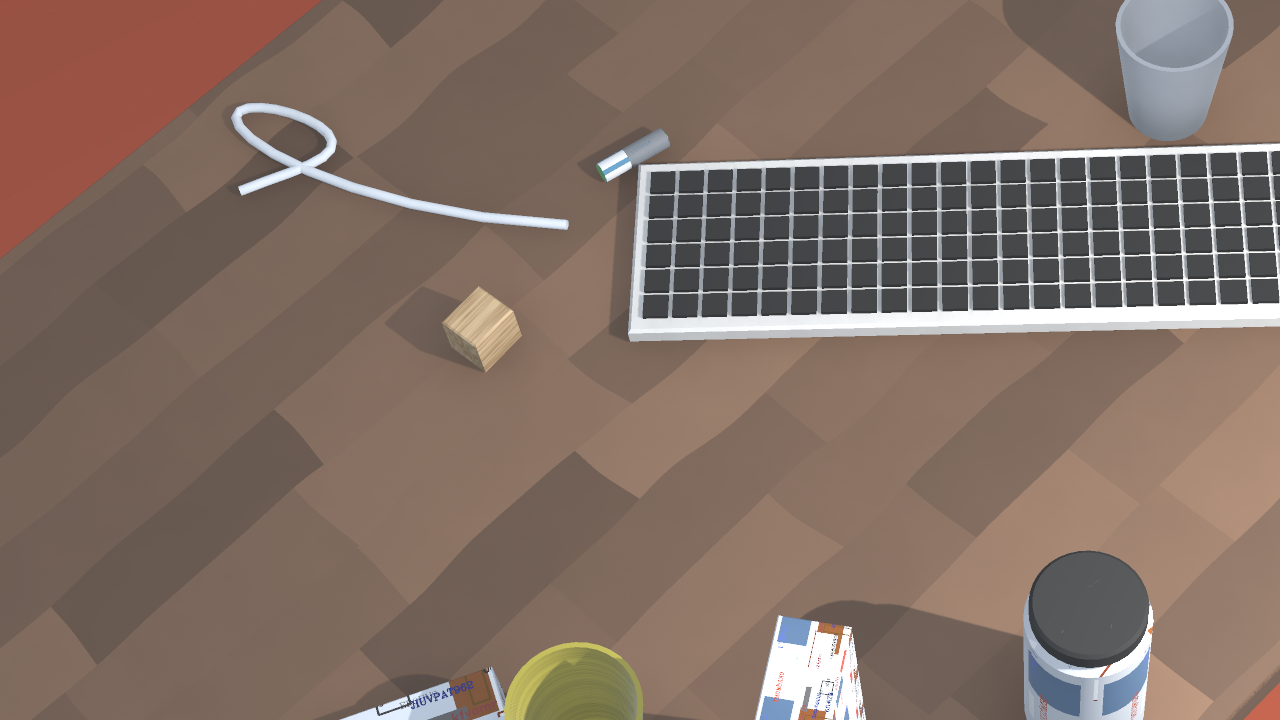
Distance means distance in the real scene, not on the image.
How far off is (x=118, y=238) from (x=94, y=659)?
31.1 centimetres

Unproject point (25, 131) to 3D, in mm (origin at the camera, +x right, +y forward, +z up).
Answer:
(-637, 2572, 237)

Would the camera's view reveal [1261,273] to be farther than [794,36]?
No

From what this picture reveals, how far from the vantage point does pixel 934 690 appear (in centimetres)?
144.7

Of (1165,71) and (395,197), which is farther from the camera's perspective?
(395,197)

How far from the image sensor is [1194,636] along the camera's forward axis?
1.442m

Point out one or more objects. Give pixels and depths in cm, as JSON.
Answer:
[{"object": "cup", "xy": [1172, 44], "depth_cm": 160.8}, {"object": "block", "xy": [482, 329], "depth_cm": 157.4}]

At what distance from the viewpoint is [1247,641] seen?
1436 mm

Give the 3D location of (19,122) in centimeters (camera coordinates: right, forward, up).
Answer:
(-64.5, 257.9, 24.7)

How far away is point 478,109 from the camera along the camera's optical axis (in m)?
1.703

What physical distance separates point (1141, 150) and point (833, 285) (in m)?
0.219

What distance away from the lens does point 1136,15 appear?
1577mm

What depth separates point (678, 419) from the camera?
61.43 inches

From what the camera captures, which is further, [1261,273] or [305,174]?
[305,174]

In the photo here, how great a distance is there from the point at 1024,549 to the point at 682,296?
27.4cm

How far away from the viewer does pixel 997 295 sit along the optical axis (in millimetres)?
1554

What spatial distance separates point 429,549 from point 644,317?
7.94 inches

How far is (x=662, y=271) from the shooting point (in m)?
1.597
